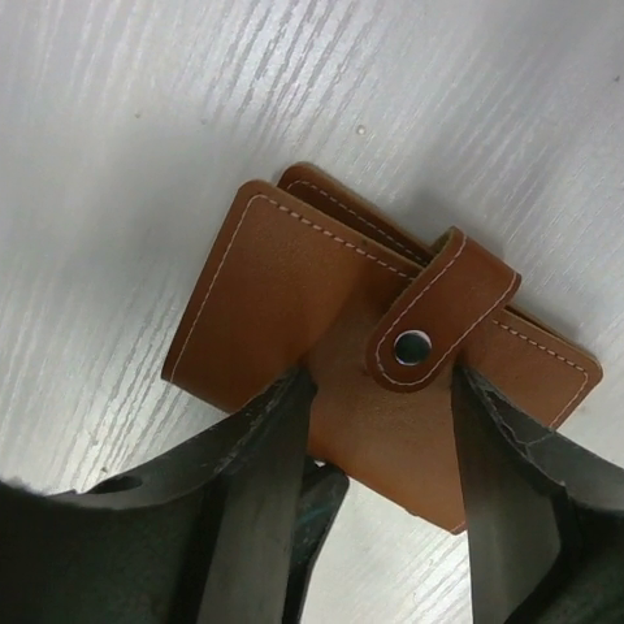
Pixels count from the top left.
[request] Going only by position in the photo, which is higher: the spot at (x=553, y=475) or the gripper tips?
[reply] the gripper tips
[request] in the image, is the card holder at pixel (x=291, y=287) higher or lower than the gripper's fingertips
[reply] higher
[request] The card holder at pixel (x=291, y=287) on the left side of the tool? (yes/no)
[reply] yes
